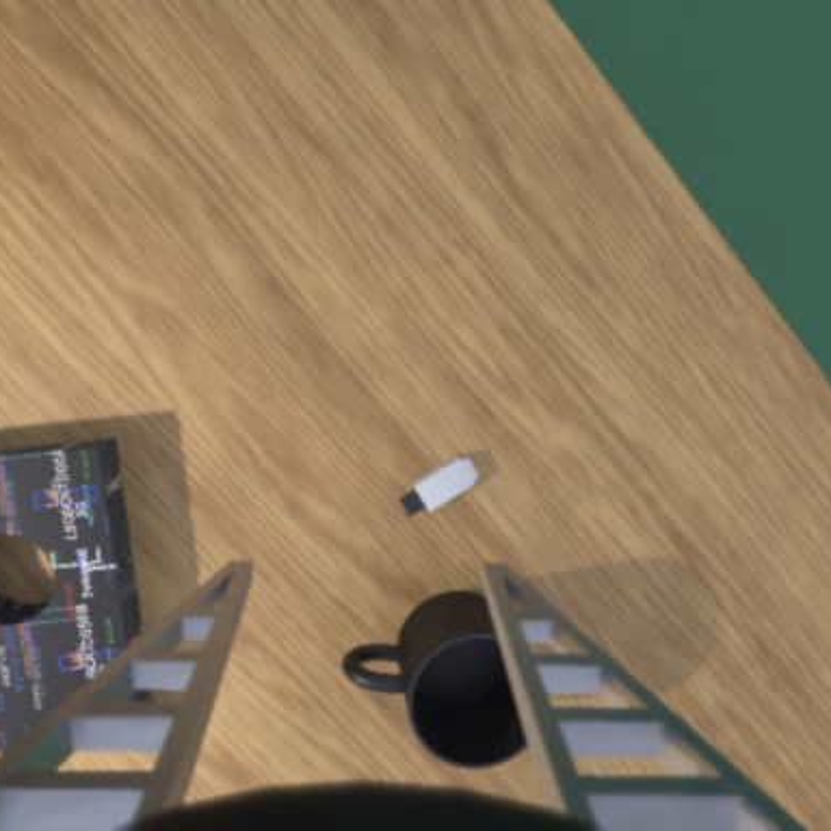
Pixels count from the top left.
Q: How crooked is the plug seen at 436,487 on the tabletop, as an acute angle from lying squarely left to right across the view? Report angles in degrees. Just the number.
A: 31
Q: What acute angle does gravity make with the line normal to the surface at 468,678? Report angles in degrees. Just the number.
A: 0
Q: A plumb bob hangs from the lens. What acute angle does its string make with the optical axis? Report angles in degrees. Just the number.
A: 10
